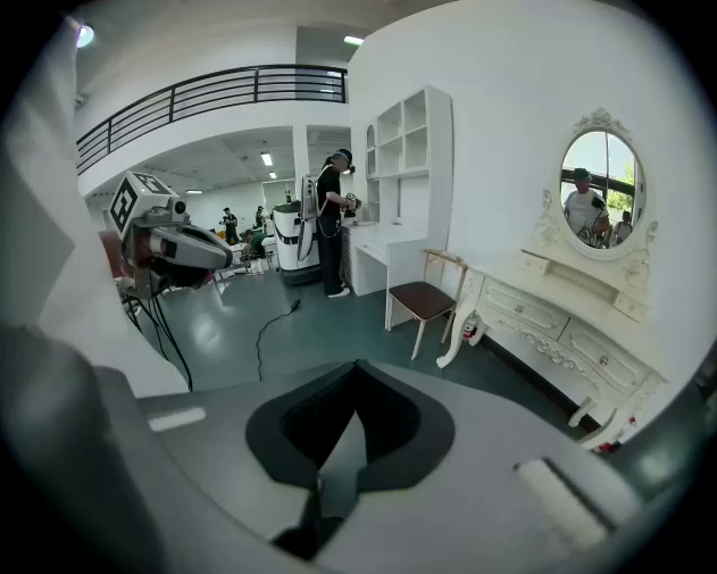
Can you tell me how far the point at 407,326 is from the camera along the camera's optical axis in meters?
1.513

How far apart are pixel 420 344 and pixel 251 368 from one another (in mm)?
1374

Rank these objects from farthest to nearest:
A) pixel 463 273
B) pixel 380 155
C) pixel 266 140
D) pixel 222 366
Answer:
pixel 266 140 → pixel 380 155 → pixel 222 366 → pixel 463 273

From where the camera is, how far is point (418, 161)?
123.9 cm

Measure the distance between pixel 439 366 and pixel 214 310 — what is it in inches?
100.29

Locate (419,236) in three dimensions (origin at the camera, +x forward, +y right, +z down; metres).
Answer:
(1.292, 0.488, -0.396)

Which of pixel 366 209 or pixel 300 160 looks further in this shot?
pixel 300 160

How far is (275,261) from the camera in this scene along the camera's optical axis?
9.099 feet

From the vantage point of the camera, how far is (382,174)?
5.135 ft

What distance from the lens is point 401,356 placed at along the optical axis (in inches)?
49.05

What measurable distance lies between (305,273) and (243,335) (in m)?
1.046

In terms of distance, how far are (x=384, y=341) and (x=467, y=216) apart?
3.938ft

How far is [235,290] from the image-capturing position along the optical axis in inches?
88.72

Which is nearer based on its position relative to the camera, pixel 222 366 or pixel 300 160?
pixel 222 366

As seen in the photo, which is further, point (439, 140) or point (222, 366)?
point (222, 366)

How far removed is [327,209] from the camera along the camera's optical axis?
158.2 cm

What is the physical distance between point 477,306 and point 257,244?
3241 mm

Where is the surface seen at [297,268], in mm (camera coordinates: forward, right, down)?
(2151, -796, -234)

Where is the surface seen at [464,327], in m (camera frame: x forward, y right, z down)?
(0.903, 0.615, 0.242)

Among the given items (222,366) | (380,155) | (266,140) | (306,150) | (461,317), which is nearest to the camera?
(461,317)

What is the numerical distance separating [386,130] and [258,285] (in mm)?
2546

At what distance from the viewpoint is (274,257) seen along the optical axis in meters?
2.746

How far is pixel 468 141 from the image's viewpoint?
89.9cm
